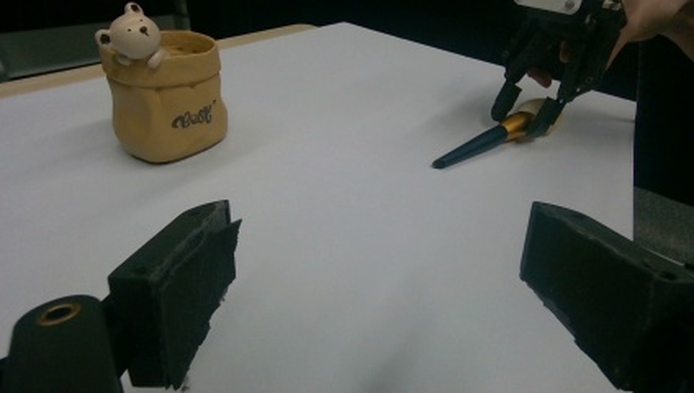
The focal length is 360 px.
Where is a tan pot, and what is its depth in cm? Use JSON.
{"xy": [169, 110], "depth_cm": 24.7}
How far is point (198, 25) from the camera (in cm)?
186.0
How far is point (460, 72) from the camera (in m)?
0.52
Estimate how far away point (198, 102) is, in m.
0.26
